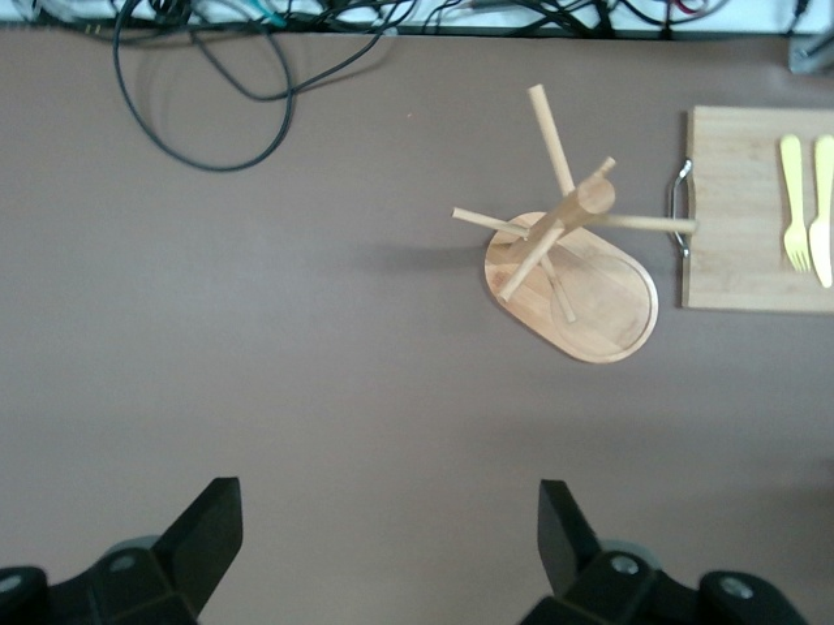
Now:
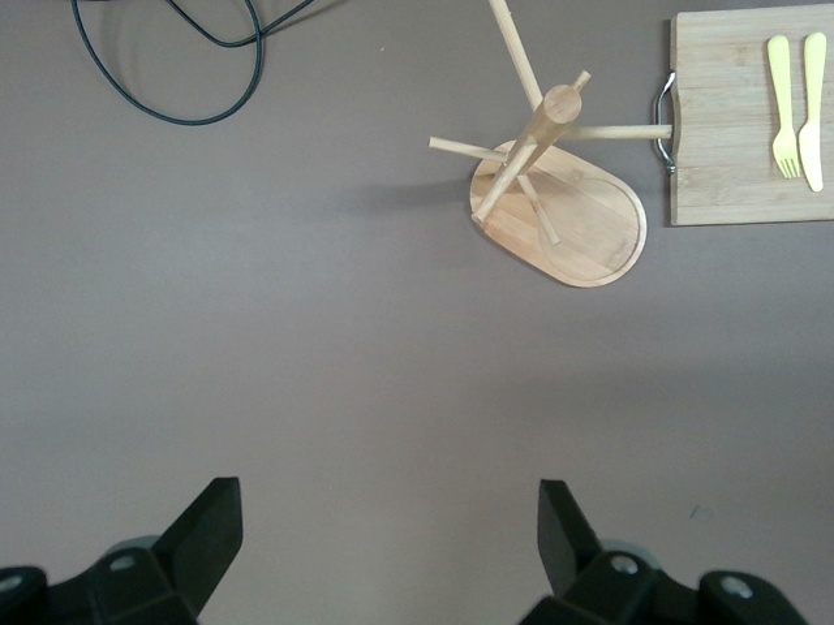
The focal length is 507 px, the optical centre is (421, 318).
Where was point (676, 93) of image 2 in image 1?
[692, 180]
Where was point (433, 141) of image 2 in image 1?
[456, 211]
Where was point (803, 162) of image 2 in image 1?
[813, 256]
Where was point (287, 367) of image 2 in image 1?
[284, 421]
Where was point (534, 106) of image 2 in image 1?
[565, 191]
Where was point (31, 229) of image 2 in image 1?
[40, 261]
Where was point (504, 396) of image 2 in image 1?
[506, 468]
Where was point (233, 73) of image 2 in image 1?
[261, 126]
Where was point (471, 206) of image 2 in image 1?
[485, 273]
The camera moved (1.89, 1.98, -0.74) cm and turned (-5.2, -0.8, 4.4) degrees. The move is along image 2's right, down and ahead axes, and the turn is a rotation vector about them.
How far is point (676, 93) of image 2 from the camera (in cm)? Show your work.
Same point in image 1: (692, 180)
Lens distortion: small
With the camera's turn undone = (692, 180) rotated by (5.2, 0.8, -4.4) degrees = (696, 106)
Disparity in x = 696 - 676 = 20 px
Pixels from centre = 696 - 421 = 275 px
Depth = (focal length * move right - pixels from centre * move ahead) / disparity = (507 * 1.89 - 275 * (-0.74)) / 20 = (958.23 - (-203.5)) / 20 = 1161.73 / 20 = 58.1 cm
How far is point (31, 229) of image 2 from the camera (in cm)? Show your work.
Same point in image 1: (40, 261)
Lens distortion: small
With the camera's turn undone = (40, 261) rotated by (5.2, 0.8, -4.4) degrees = (42, 244)
Disparity in y = 244 - 229 = 15 px
Pixels from centre = 244 - 318 = -74 px
Depth = (focal length * move down - pixels from centre * move ahead) / disparity = (507 * 1.98 - (-74) * (-0.74)) / 15 = (1003.86 - 54.76) / 15 = 949.1 / 15 = 63.3 cm
